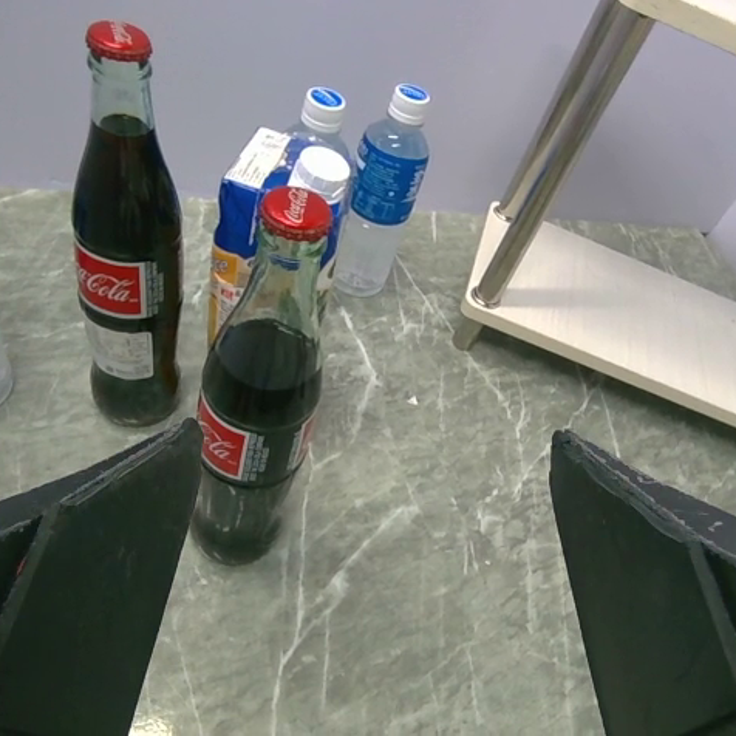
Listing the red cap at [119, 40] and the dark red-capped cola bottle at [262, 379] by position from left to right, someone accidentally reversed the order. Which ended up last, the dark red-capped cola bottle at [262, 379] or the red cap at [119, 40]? the red cap
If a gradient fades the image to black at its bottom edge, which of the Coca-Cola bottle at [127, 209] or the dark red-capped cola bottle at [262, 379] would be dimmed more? the dark red-capped cola bottle
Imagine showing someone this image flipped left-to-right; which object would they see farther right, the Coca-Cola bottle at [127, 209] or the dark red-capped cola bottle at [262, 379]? the Coca-Cola bottle
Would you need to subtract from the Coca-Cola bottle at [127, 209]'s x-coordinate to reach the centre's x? no
